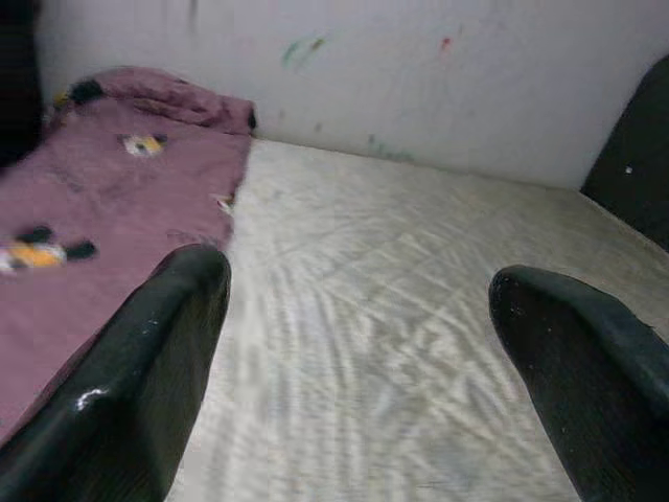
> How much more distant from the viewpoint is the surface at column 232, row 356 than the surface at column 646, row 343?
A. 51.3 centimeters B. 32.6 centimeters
A
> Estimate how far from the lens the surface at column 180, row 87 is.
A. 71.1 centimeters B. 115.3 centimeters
B
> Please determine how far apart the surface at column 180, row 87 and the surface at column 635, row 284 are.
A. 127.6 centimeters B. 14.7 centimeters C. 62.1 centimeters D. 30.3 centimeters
A
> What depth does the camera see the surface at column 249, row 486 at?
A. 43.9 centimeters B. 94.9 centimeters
A
